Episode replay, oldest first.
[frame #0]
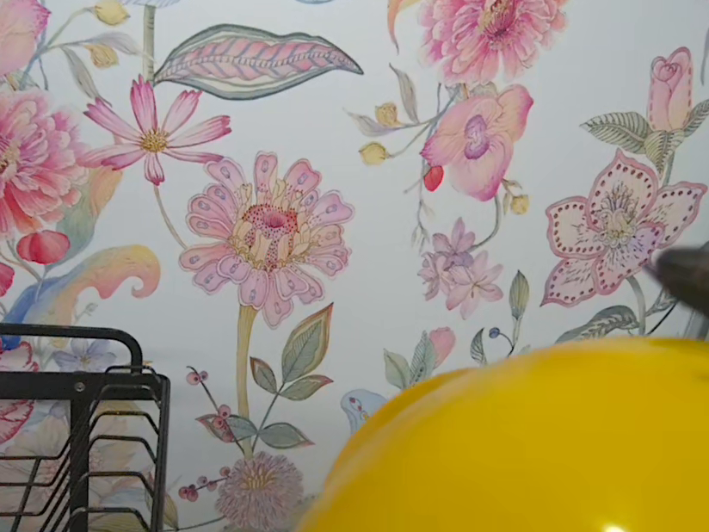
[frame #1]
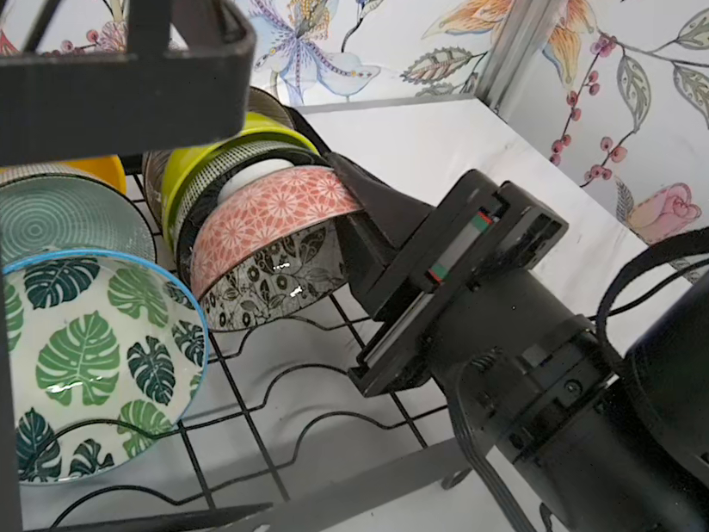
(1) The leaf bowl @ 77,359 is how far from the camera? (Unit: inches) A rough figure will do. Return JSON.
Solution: {"result_in": 11}
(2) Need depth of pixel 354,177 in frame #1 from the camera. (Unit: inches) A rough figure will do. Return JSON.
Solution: {"result_in": 11}
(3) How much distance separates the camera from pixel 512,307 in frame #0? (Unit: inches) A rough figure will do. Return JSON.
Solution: {"result_in": 24}
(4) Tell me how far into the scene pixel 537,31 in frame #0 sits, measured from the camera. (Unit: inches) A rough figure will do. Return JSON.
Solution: {"result_in": 20}
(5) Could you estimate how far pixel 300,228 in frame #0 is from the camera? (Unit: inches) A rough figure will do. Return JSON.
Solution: {"result_in": 20}
